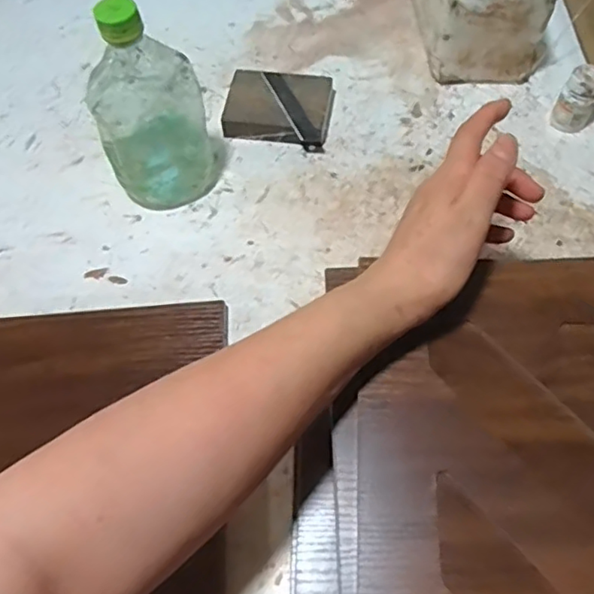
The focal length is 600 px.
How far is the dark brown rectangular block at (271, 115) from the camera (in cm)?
58.8
